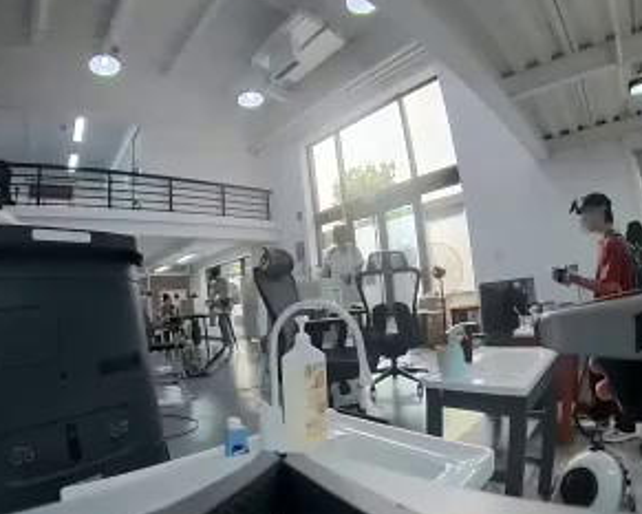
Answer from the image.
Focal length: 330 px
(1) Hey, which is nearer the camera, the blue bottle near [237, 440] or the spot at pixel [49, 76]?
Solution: blue bottle near [237, 440]
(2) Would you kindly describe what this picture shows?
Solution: It shows a high-ceilinged indoor workspace with a white sink and a pump bottle in the foreground, office chairs and tables behind, and a few people around the room.
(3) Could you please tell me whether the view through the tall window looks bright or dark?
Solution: The view through the tall window looks very bright.
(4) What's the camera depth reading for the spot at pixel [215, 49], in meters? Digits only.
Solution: 5.31
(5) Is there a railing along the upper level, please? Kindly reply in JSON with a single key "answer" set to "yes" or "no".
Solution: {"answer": "yes"}
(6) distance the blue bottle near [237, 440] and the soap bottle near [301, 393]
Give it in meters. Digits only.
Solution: 0.18
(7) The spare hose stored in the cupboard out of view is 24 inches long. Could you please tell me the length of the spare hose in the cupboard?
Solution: 24 inches
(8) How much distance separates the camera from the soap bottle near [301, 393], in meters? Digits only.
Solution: 0.73
